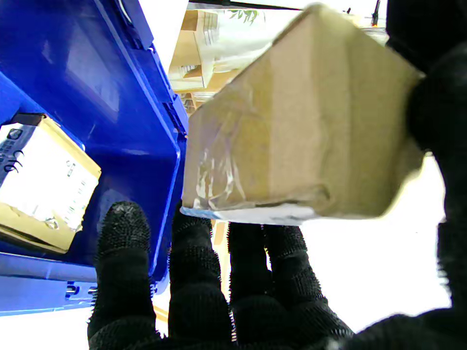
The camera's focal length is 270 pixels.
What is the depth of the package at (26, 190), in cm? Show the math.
Actual size: about 11.9 cm
Edges: (9, 241), (52, 120)
Size in pixels = sqrt((52 - 9)^2 + (241 - 120)^2) = 128 px
Depth = focal length * actual size / size in pixels = 270 * 11.9 / 128 = 25.1 cm
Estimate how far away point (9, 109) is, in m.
0.250
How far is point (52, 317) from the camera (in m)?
0.333
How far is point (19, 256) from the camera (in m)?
0.135
